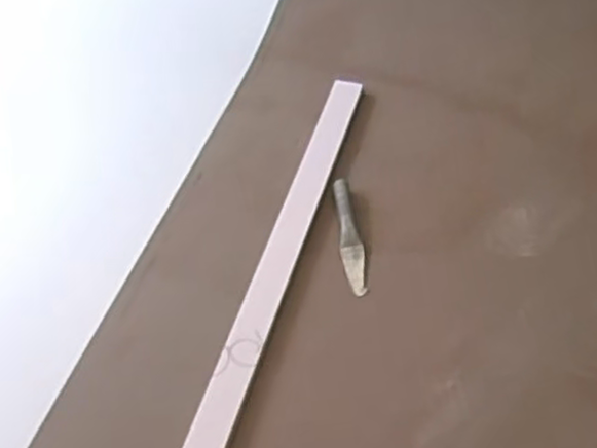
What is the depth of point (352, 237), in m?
1.11
